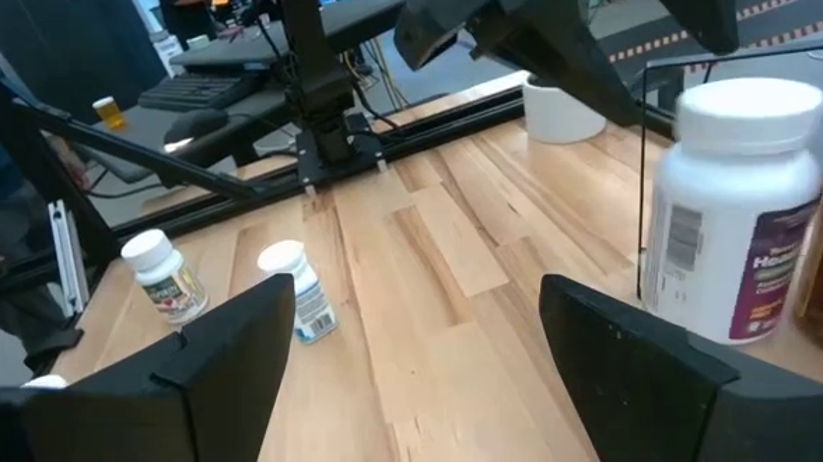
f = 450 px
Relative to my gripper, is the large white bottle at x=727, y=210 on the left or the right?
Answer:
right
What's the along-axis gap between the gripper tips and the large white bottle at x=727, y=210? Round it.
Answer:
9 cm
